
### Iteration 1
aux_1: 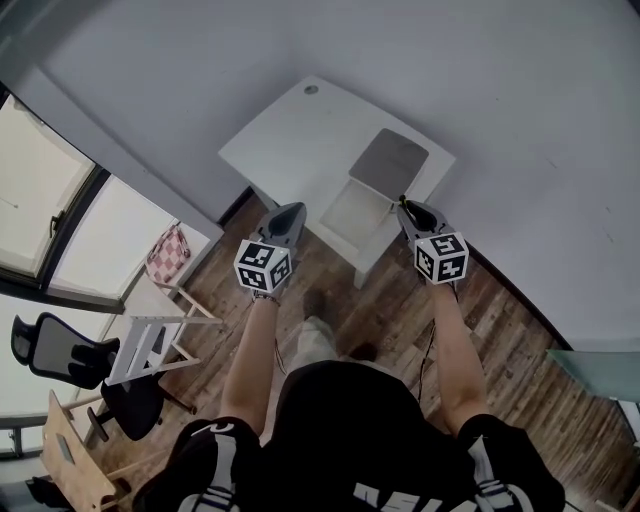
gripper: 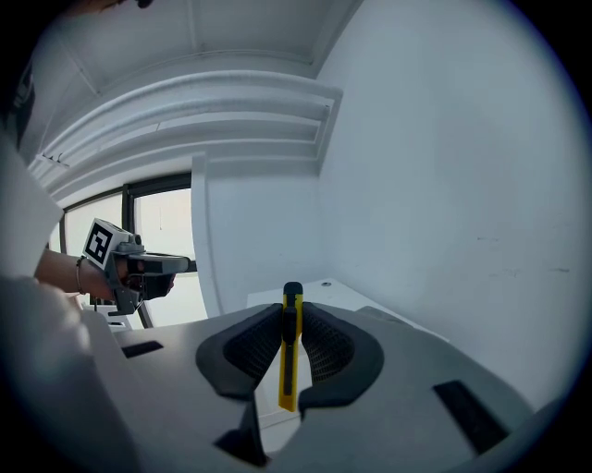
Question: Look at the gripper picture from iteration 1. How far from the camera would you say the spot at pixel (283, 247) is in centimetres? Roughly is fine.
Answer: 110

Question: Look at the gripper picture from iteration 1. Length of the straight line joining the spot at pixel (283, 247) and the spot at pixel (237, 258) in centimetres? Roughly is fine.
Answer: 37


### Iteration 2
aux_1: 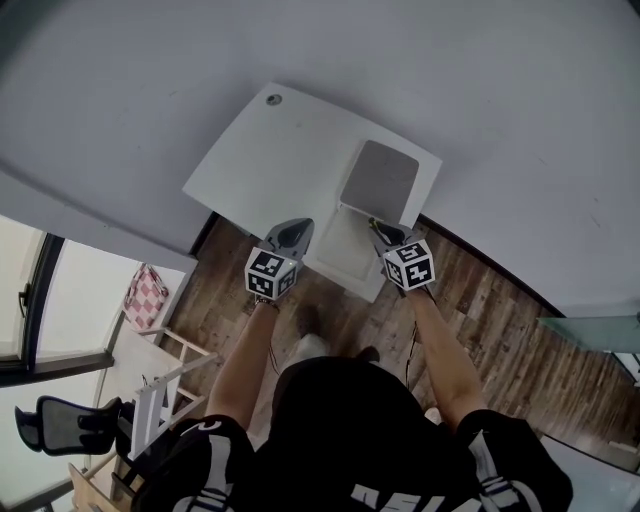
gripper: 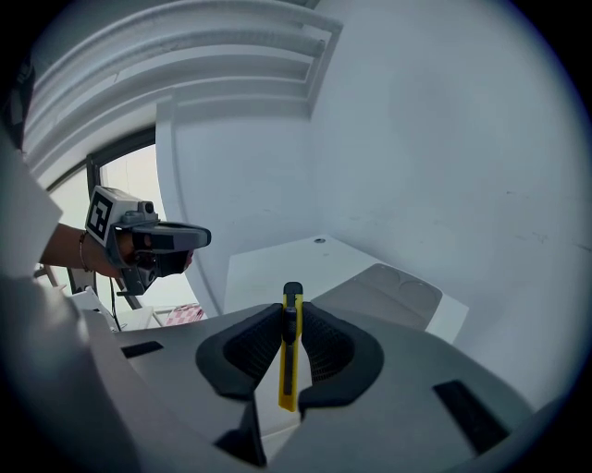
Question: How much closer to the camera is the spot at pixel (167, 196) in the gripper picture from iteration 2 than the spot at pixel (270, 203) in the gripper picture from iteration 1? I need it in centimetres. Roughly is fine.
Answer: 43

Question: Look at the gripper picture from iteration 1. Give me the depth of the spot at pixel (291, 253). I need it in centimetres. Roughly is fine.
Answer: 112

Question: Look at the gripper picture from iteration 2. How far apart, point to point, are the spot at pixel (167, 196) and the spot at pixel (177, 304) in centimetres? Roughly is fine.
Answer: 111

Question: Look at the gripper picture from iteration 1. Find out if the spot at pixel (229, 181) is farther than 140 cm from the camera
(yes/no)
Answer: No.

